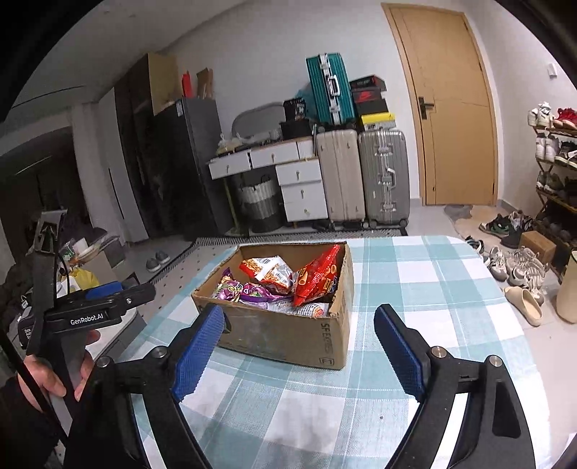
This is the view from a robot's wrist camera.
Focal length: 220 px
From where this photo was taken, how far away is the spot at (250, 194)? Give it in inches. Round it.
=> Maybe 80 in.
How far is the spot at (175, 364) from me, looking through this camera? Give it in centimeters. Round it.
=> Maybe 7 cm.
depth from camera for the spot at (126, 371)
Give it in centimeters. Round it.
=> I'd say 6 cm.
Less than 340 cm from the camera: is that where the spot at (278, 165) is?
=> Yes
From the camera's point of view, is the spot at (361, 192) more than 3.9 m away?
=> No
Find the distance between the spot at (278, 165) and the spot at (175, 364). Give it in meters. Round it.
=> Close to 1.90 m.
